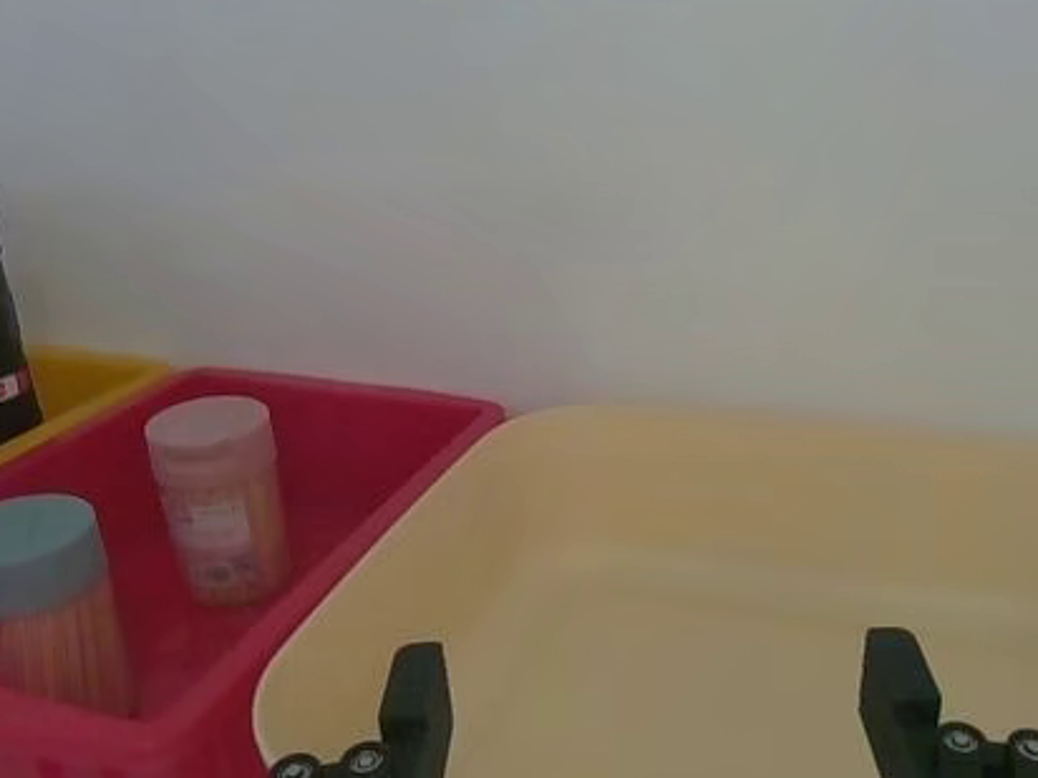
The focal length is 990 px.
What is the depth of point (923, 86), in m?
0.366
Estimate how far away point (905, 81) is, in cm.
36.7
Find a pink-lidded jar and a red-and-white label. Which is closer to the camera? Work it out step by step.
Pink-lidded jar: pixel (212, 446), depth ≈ 39.1 cm
Red-and-white label: pixel (3, 389), depth ≈ 45.9 cm
Comparison: 39.1 < 45.9
Closer to the camera: pink-lidded jar
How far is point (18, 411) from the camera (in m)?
0.470
